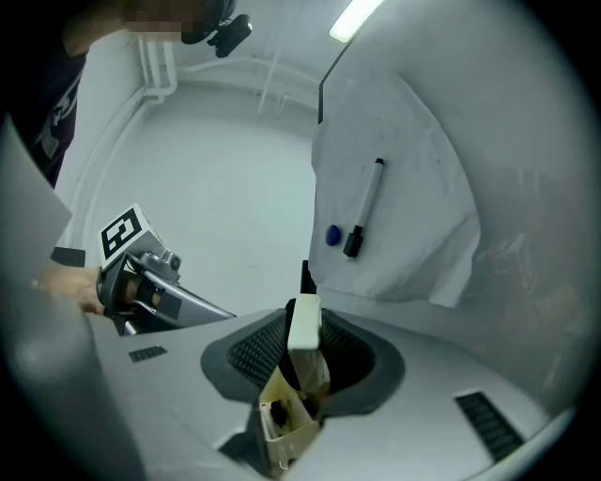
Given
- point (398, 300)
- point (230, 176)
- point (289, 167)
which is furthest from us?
point (289, 167)

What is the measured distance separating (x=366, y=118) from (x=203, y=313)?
0.28m

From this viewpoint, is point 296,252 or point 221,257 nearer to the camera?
point 221,257

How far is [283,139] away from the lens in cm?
165.9

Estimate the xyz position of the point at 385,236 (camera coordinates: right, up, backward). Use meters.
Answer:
(0.075, 0.004, -0.117)

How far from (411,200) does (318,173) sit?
0.20 meters

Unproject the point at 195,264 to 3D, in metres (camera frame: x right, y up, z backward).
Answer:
(-0.944, -0.209, -1.094)

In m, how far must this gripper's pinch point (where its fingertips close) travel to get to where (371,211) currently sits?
0.12

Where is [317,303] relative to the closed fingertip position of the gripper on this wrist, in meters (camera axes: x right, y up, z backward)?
(0.022, -0.003, -0.014)

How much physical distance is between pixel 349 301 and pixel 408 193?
4.84 inches

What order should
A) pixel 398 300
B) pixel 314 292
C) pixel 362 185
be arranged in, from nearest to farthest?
pixel 398 300, pixel 362 185, pixel 314 292

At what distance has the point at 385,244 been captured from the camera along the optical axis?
11.6cm

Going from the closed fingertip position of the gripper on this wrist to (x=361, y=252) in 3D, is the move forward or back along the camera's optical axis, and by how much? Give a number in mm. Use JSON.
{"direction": "forward", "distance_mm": 38}

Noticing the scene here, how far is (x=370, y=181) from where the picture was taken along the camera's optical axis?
0.13 meters

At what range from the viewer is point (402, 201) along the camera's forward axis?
10.3cm

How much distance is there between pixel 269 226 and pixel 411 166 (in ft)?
4.61

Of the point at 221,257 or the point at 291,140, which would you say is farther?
the point at 291,140

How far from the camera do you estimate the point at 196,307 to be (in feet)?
0.34

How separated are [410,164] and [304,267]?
8.37 inches

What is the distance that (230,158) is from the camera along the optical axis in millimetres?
1349

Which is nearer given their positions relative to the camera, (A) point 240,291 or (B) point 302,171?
(A) point 240,291

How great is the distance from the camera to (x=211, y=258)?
1161mm

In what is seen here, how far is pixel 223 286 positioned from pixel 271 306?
504 mm

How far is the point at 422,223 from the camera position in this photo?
3.33 inches

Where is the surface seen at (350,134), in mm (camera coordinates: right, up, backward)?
(69, 150, -168)

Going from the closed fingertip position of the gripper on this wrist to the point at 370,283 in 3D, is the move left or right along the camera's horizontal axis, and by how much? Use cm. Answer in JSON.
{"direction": "right", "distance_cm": 7.2}

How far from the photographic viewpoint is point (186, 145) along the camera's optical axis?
3.757 feet
